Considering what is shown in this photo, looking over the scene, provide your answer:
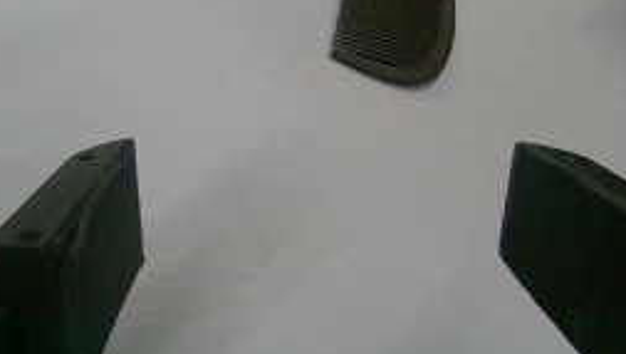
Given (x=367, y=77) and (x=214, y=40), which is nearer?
(x=214, y=40)

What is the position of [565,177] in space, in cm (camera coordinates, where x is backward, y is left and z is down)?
(-9.0, -4.0, 0.0)

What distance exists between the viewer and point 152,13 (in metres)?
0.181

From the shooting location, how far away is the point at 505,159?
219 mm

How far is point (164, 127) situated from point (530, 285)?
111mm

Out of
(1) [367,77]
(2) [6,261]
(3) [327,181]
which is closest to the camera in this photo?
(2) [6,261]

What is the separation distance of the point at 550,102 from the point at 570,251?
18.1cm

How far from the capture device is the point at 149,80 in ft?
0.550

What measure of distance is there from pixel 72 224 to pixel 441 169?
156 millimetres

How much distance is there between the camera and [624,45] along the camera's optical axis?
30.5cm

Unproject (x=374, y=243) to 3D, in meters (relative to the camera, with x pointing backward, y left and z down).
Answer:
(-0.174, -0.019, 0.021)

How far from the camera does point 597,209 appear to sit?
8.3cm

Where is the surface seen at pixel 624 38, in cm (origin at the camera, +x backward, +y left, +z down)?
(-30.9, -17.1, -7.7)

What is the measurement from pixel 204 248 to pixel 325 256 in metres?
0.038

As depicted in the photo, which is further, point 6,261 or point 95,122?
point 95,122

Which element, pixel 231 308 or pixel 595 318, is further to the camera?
pixel 231 308

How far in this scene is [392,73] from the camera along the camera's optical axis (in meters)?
0.211

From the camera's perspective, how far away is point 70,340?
66 mm

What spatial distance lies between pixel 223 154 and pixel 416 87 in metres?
0.091

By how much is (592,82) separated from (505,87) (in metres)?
0.060

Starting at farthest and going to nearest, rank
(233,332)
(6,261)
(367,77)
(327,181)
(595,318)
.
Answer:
(367,77), (327,181), (233,332), (595,318), (6,261)

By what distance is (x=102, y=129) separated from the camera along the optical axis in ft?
0.502

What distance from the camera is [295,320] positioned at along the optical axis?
0.150 m
